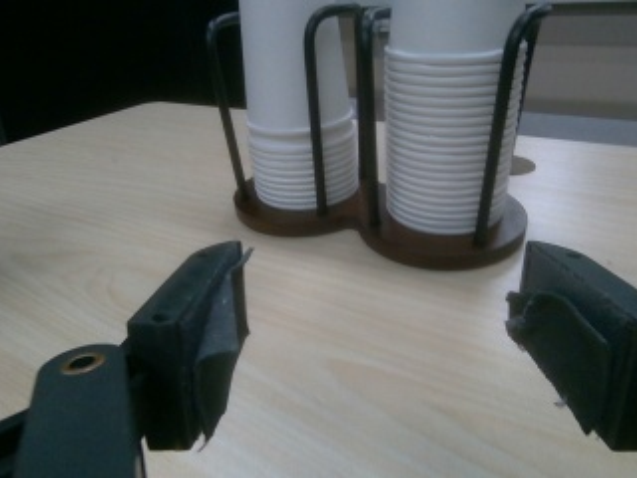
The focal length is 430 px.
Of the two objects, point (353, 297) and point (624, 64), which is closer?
point (353, 297)

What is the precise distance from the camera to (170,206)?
34.5 centimetres

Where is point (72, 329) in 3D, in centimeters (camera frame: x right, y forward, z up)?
(-12.6, 22.8, -4.6)

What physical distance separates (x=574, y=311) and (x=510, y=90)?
0.15 metres

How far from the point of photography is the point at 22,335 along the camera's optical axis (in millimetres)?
228

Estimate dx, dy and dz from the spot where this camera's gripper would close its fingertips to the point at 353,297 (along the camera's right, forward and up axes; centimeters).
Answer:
(0.4, 11.7, -2.4)

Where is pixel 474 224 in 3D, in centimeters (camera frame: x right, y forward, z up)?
(9.0, 24.5, 0.9)

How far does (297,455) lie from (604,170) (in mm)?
327

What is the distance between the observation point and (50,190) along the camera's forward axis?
396mm

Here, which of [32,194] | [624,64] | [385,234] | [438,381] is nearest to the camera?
[438,381]

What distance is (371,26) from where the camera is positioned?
0.704 ft

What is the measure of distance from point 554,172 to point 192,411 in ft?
1.16

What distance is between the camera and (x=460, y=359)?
186mm

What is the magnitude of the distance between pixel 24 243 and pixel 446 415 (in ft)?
0.99

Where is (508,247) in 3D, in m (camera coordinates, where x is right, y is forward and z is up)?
(0.110, 0.243, -0.005)

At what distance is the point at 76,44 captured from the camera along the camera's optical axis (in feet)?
4.19

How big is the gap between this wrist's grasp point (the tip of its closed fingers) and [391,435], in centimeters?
8.2

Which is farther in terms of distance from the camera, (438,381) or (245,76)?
(245,76)

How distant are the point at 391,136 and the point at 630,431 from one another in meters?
0.20

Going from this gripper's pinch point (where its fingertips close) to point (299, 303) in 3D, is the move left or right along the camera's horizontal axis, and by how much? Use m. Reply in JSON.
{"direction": "left", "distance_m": 0.025}

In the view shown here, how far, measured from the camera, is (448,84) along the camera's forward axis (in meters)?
0.21

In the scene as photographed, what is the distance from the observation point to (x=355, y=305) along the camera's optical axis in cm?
22.4

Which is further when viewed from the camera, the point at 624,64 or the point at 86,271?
the point at 624,64

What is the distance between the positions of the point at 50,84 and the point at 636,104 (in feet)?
5.58

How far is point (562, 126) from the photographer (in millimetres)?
1380

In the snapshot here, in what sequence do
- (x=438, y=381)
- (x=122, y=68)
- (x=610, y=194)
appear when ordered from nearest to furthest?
(x=438, y=381)
(x=610, y=194)
(x=122, y=68)

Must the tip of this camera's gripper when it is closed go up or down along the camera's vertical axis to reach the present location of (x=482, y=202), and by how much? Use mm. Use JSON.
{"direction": "up", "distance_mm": 26}
